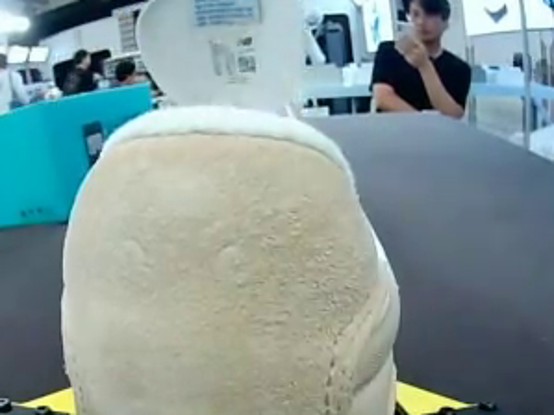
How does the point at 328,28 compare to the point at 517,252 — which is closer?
the point at 517,252

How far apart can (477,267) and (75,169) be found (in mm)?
422

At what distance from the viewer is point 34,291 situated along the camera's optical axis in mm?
253

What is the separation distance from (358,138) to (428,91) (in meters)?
1.012

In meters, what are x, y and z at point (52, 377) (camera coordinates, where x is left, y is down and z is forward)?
(0.116, 0.088, 0.166)

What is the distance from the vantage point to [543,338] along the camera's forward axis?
0.161m

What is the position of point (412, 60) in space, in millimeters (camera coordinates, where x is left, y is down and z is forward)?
(-544, -591, 1427)

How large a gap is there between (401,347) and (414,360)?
0.011 metres

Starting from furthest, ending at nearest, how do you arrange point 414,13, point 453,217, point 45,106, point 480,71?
point 480,71 > point 414,13 > point 45,106 > point 453,217

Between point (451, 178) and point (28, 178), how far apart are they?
1.581ft

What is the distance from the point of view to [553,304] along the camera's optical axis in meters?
0.185

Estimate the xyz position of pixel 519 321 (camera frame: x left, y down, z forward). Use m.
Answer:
(-0.133, 0.059, 0.177)

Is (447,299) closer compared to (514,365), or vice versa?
(514,365)

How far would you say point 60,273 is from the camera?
0.283 m

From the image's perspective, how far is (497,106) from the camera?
3323mm

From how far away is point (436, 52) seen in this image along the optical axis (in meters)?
1.548

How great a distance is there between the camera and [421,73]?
145.8 centimetres

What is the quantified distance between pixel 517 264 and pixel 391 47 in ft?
5.079

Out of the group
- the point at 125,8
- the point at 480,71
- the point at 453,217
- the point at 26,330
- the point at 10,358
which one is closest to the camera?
the point at 10,358

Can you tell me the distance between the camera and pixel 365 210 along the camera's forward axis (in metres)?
0.353

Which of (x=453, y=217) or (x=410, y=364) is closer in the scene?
(x=410, y=364)

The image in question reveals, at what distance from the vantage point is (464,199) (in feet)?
1.172

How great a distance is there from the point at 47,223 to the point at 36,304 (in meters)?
0.199
